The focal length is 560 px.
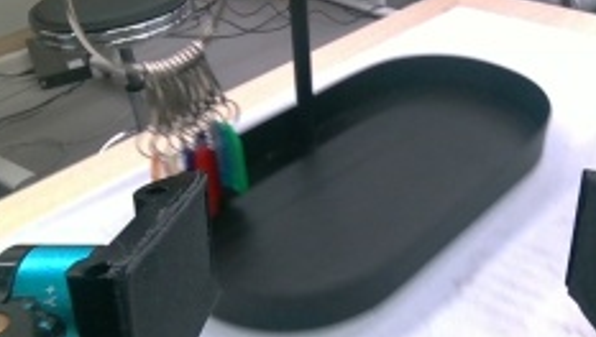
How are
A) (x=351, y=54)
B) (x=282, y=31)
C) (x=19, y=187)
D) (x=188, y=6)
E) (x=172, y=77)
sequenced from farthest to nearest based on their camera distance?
(x=282, y=31) → (x=19, y=187) → (x=188, y=6) → (x=351, y=54) → (x=172, y=77)

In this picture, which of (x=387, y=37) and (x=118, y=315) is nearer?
(x=118, y=315)

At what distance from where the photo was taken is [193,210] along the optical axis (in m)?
0.098

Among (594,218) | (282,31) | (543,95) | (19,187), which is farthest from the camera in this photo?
(282,31)

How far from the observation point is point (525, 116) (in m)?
0.409

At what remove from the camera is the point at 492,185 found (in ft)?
1.073

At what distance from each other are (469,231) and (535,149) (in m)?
0.081

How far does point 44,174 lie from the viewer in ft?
5.181

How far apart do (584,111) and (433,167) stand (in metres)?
0.146

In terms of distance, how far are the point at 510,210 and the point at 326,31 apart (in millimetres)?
2004

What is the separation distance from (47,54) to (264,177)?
6.584 ft

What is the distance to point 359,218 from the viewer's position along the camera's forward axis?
13.55 inches

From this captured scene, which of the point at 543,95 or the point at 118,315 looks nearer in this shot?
the point at 118,315

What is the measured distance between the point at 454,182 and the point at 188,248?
11.62 inches

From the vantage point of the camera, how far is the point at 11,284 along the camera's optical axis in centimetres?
8.6

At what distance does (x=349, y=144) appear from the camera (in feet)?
1.357

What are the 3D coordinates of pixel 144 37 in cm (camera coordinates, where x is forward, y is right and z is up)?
(107.2, -28.1, 24.3)

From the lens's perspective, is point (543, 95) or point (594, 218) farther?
point (543, 95)

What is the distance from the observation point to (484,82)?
44.0cm

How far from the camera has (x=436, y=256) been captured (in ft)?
1.014

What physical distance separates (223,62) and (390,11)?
72.4 centimetres

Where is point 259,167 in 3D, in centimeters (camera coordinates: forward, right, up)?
(39.6, -2.6, 0.0)

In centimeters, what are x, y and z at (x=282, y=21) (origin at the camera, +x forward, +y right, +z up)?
(239.2, -5.8, 61.6)
